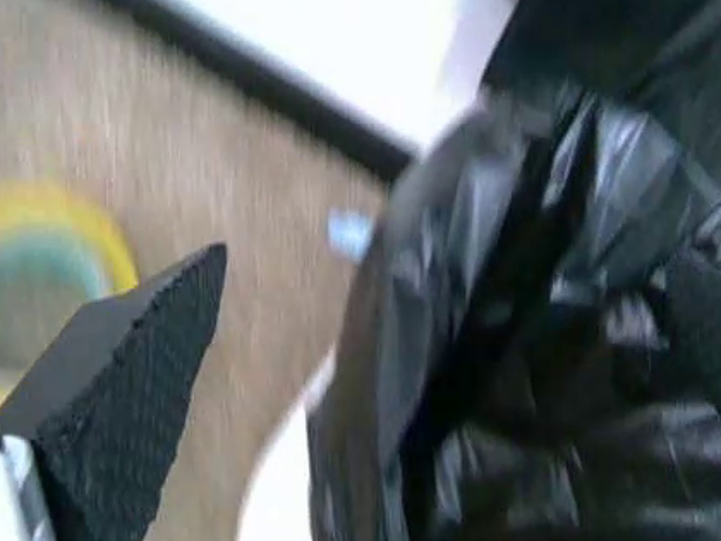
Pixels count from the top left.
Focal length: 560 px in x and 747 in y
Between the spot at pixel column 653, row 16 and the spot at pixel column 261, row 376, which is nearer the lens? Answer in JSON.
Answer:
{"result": "spot at pixel column 653, row 16"}
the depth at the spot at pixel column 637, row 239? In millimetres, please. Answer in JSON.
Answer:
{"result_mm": 263}
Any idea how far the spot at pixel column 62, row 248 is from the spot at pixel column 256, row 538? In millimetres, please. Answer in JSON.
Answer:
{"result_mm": 201}
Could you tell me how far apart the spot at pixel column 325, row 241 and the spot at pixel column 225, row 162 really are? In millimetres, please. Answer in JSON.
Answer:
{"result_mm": 102}
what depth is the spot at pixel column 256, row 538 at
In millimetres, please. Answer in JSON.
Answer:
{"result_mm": 408}
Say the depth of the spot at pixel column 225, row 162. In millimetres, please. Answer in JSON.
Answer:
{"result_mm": 499}
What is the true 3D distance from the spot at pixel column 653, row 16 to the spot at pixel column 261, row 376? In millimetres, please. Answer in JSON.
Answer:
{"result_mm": 334}
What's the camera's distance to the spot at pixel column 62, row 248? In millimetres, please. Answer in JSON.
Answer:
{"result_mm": 382}
